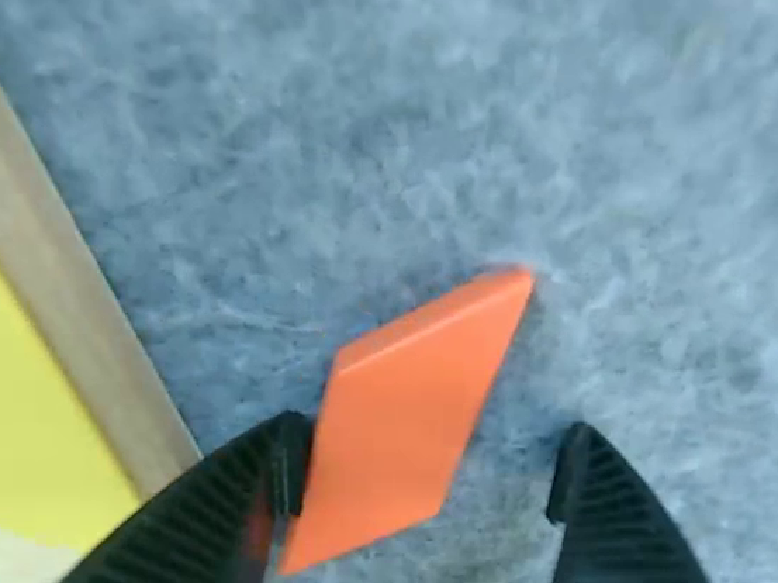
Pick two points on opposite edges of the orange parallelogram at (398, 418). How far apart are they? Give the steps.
Real span ~ 2.5 cm
Opposite edges: (327, 389), (463, 446)
Span in pixels = sqrt((463 - 327)**2 + (446 - 389)**2) = 147 px
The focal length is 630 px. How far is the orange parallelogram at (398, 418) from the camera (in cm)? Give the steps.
Depth = focal length * real span / span in pixels = 630 * 2.5 / 147 = 10.7 cm
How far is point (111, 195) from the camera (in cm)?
9.9
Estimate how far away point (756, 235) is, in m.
0.100
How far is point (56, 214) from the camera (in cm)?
9.4
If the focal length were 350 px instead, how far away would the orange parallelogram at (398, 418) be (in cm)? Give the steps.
Depth = focal length * real span / span in pixels = 350 * 2.5 / 147 = 6.0 cm
